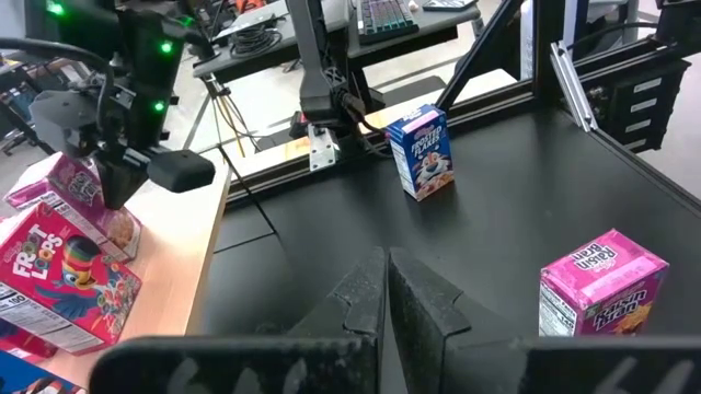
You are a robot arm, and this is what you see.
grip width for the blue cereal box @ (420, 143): 3.1 in
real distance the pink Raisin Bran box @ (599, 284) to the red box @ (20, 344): 18.6 in
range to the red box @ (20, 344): 12.1 in
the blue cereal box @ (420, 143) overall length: 5.0 in
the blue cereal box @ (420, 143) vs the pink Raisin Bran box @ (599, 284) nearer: The pink Raisin Bran box
